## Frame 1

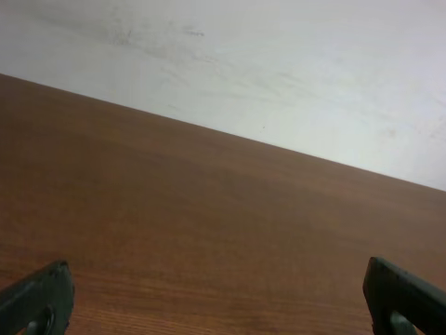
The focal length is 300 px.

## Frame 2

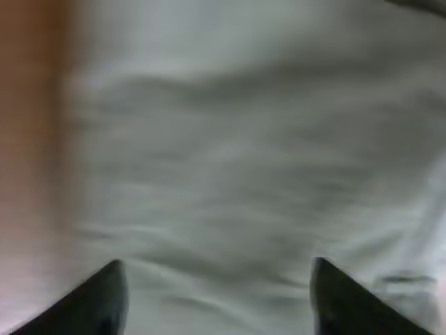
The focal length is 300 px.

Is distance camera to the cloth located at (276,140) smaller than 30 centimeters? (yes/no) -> yes
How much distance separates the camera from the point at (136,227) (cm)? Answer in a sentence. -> I'd estimate 19.8 centimeters.
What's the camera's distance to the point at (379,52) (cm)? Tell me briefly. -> Around 19.7 centimeters.
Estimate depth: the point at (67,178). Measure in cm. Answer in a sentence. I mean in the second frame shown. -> It's 17.9 centimeters away.
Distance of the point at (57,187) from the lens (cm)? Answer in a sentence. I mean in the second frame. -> That's 17.9 centimeters.
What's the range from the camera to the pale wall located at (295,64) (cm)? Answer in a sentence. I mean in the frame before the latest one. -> That's 57.4 centimeters.
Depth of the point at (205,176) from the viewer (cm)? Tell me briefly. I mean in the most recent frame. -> Approximately 19.8 centimeters.
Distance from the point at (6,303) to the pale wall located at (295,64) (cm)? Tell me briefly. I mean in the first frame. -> Looks like 58.6 centimeters.
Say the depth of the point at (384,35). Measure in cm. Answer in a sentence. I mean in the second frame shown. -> The camera is 19.4 centimeters from the point at (384,35).
